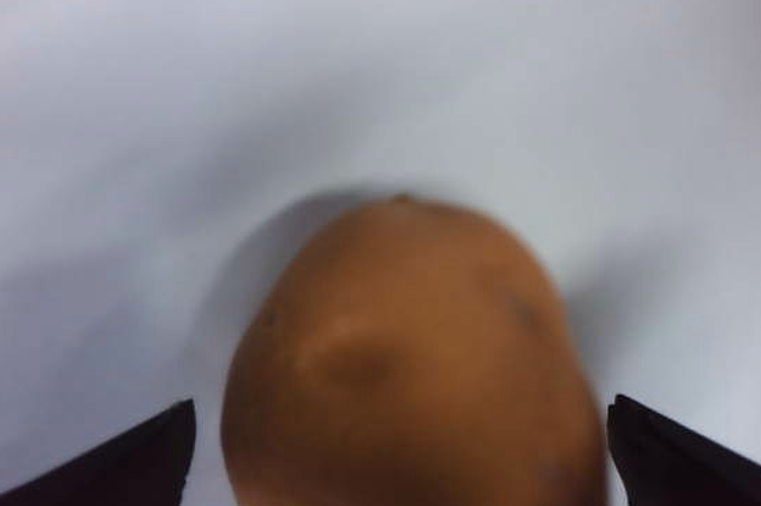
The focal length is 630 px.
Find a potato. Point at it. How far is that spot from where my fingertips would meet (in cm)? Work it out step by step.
Where the fingertips would meet: pixel (404, 419), depth ≈ 13.3 cm
Potato: pixel (415, 418), depth ≈ 11.1 cm
Ahead = object depth - fingertip depth = 11.1 - 13.3 = -2.2 cm
Right of the fingertips ≈ 0.2 cm
Down from the fingertips ≈ -0.5 cm
Distance = sqrt(ahead^2 + right^2 + down^2) = sqrt((-2.2)^2 + 0.2^2 + (-0.5)^2) = 2.3 cm
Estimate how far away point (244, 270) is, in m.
0.164
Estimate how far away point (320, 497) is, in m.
0.113
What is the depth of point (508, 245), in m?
0.159
